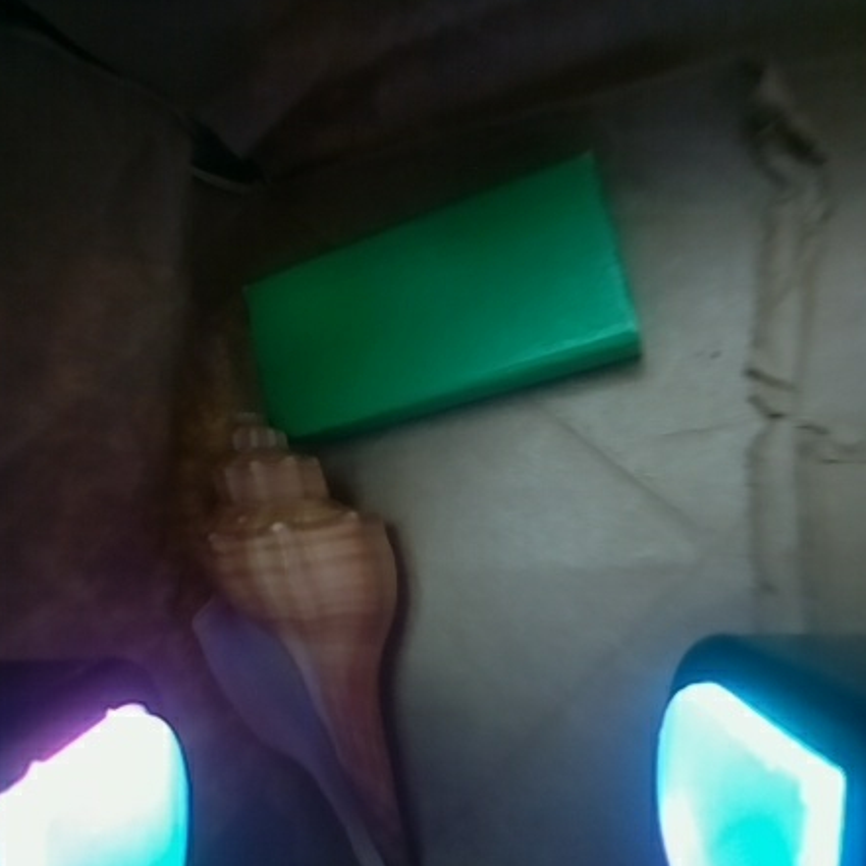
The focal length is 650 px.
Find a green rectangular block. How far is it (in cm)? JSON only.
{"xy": [495, 293], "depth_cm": 9.9}
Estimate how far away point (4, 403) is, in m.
0.087
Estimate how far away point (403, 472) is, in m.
0.117
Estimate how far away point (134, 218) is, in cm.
9.7
